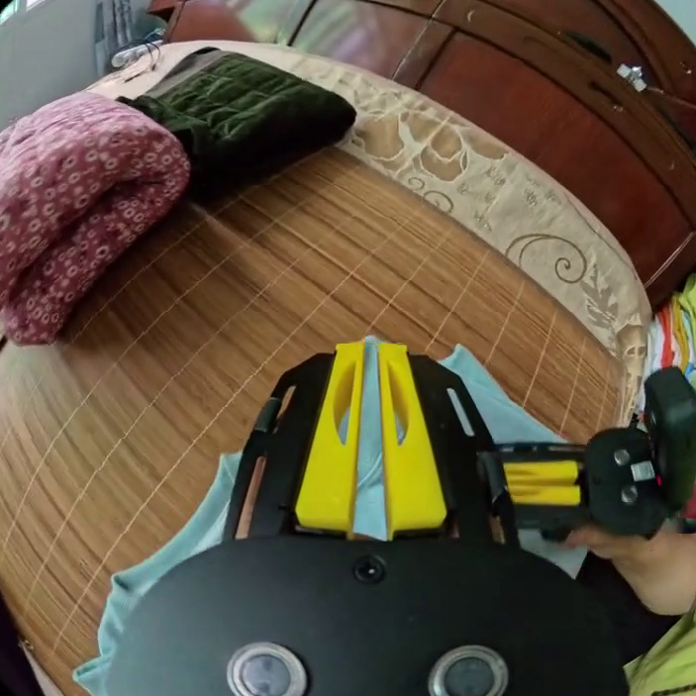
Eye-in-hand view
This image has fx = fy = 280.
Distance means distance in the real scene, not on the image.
Say how far pixel (359, 257) is from pixel (243, 139).
=> About 0.257 m.
Report the depth value at pixel (427, 115).
=> About 0.448 m from the camera.
Can you tell if pixel (318, 547) is closer to the camera than pixel (244, 123)?
=> Yes
How much larger is the depth of pixel (487, 298) than that of pixel (328, 321)?
=> Looks like 0.055 m.
What's the distance to pixel (243, 139) from the camera position?
=> Approximately 0.332 m.
Tell me how far into the scene pixel (359, 257) sits, measured from the camera.
=> The camera is 0.385 m from pixel (359, 257).
